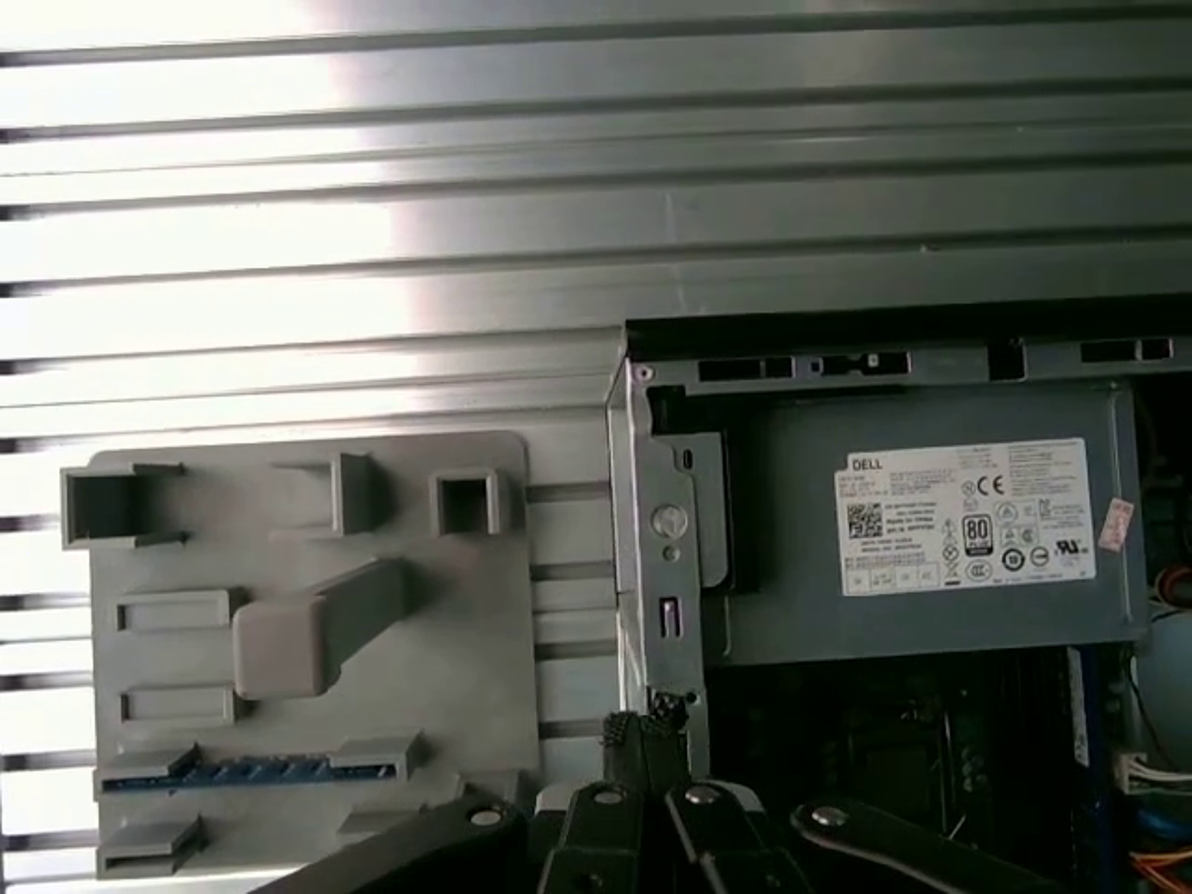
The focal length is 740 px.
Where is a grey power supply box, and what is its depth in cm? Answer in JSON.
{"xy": [934, 520], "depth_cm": 21.9}
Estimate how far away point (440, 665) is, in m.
0.36
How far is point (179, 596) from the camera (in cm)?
35.1
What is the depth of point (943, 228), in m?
0.38
